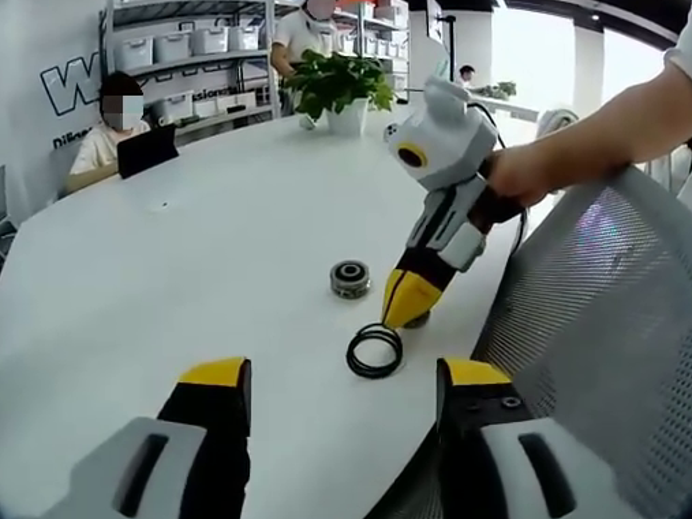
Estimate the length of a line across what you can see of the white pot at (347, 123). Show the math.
Physical size ≈ 12.5 cm
Edge pixels: (328, 118), (365, 118)
Size in pixels = 365 − 328 = 37 px
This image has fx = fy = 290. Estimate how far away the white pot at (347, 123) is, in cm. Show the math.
Depth = focal length × physical size / size in pixels = 290 × 12.5 / 37 = 98.0 cm
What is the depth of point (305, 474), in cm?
13.8
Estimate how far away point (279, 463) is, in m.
0.144
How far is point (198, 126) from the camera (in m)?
1.973
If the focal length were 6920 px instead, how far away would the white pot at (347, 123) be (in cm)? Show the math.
Depth = focal length × physical size / size in pixels = 6920 × 12.5 / 37 = 2337.8 cm
